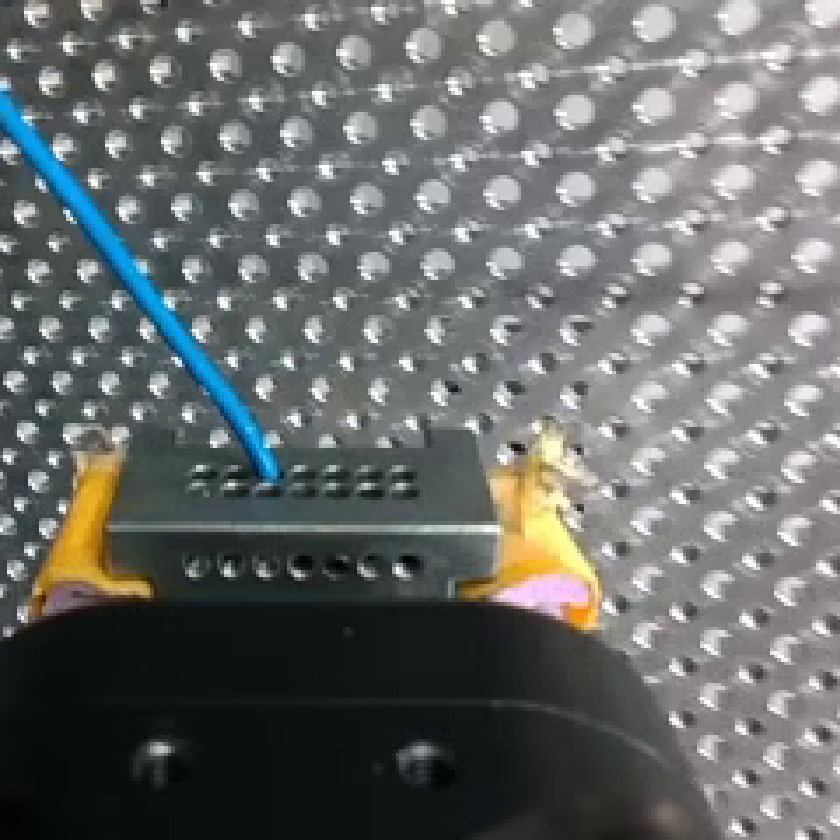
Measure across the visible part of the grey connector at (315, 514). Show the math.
Physical size ≈ 4.3 cm
Edge pixels: (110, 514), (495, 514)
Size in the image = 495 − 110 = 385 px
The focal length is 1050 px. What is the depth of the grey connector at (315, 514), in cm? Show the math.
Depth = focal length × physical size / size in the image = 1050 × 4.3 / 385 = 11.7 cm
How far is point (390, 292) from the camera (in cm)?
31.8
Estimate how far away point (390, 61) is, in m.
0.292
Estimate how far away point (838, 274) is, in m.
0.275
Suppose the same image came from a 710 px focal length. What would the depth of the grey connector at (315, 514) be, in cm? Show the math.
Depth = focal length × physical size / size in the image = 710 × 4.3 / 385 = 7.9 cm
